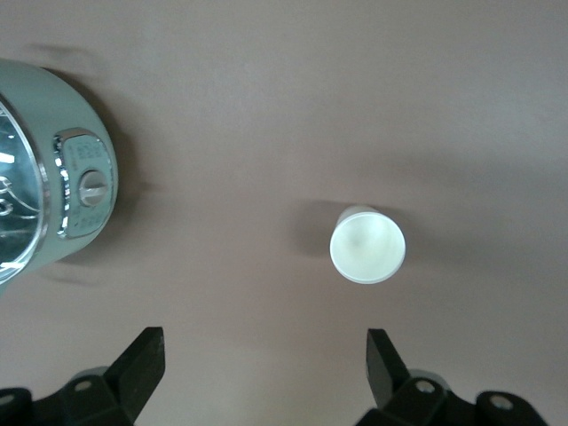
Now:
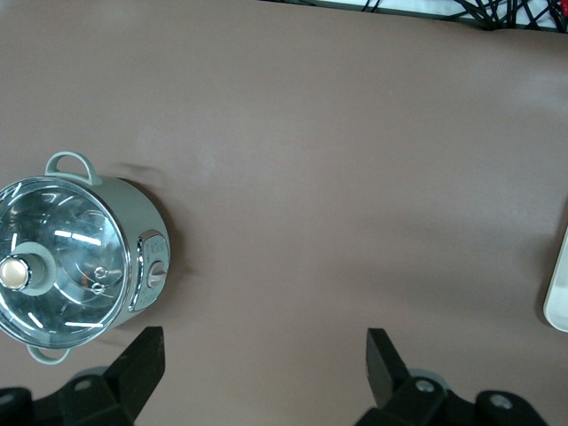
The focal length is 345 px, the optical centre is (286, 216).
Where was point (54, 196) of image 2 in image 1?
out of view
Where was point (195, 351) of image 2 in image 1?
[168, 284]
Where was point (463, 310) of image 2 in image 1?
[503, 214]
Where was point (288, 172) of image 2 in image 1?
[264, 38]
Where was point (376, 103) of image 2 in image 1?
out of view
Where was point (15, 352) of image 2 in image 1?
out of view
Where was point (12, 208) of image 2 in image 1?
out of view
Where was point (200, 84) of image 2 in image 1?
out of view
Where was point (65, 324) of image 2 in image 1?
out of view
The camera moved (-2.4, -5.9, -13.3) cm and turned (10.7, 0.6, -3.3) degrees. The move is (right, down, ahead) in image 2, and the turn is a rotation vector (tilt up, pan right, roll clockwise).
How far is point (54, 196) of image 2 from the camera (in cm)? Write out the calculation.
Same point in image 1: out of view, so can't triangulate
Estimated depth ≈ 48.7 cm
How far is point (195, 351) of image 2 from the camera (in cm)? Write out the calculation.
Same point in image 1: (168, 284)
Lens distortion: small
With the camera's turn undone = (168, 284) rotated by (-10.7, -0.6, 3.3) degrees = (151, 347)
Parallax in x = 151 - 195 = -44 px
Pixels from centre = 151 - 286 = -135 px
Depth = (focal length × move right - pixels from centre × move ahead) / parallax = (345 × (-2.4) - (-135) × (-13.3)) / (-44) = (-828 - 1795.5) / (-44) = -2623.5 / (-44) = 59.6 cm
